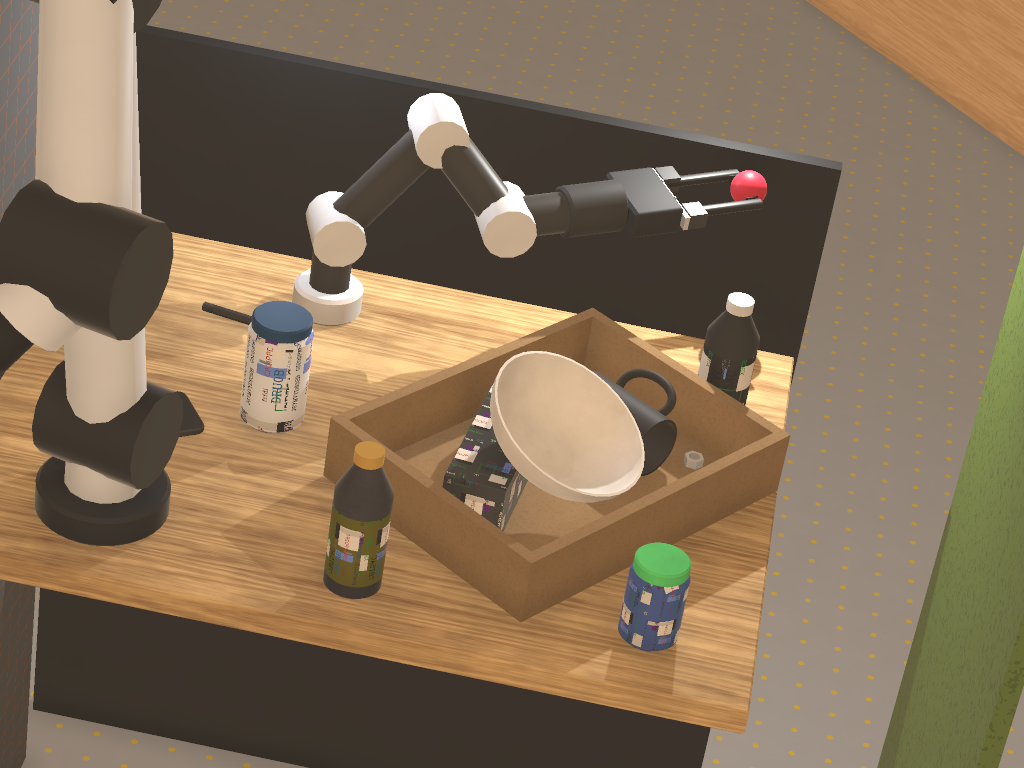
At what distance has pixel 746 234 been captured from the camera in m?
3.322

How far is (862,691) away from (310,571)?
62.67 inches

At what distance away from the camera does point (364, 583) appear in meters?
2.767

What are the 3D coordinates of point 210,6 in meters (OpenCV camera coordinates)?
(-0.629, -0.787, 5.789)

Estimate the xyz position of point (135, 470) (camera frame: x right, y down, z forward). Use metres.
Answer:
(-0.372, 0.085, 2.743)

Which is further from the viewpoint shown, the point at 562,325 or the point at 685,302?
the point at 685,302

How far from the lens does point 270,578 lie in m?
2.784

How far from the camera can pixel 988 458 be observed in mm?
3090

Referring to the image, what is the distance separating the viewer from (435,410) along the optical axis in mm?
3010

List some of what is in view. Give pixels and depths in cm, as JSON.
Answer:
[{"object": "bowl", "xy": [565, 428], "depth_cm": 295.1}, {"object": "bottle", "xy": [731, 348], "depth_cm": 306.9}]

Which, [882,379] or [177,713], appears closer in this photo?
[177,713]

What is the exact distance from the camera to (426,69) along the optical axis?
5.688 m

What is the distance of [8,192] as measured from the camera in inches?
121.27

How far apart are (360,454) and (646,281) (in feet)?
2.518

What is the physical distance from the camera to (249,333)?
2945 mm

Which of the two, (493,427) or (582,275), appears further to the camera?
(582,275)

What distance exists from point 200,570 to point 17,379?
37.6 cm

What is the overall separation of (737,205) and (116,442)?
0.841 metres
